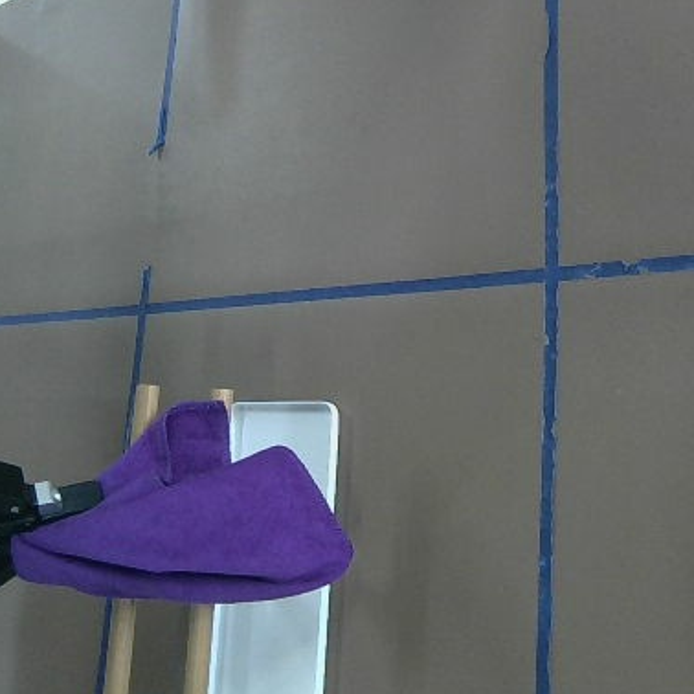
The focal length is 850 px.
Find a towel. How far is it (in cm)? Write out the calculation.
Pixel: (193, 524)
Endpoints: (182, 404), (182, 601)
Apparent size = 601 − 404 = 197 px
True size ≈ 12.7 cm
Depth = focal length × true size / apparent size = 850 × 12.7 / 197 = 54.8 cm
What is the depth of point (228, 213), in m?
0.76
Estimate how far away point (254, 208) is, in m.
0.74
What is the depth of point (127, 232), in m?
0.83
